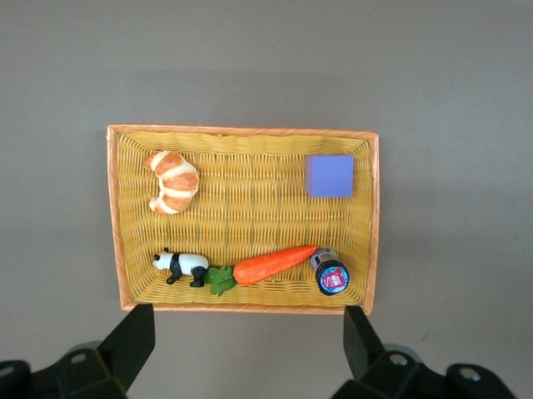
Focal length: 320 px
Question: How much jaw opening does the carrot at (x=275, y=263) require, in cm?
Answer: About 3.4 centimeters.

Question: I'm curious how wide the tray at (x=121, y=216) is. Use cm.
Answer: About 27.7 centimeters.

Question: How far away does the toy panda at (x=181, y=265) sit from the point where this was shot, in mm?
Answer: About 519 millimeters.

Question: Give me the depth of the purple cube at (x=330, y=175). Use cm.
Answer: About 47.1 centimeters.

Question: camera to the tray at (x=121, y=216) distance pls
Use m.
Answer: About 0.486 meters.

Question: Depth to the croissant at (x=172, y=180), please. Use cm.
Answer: About 48.2 centimeters.

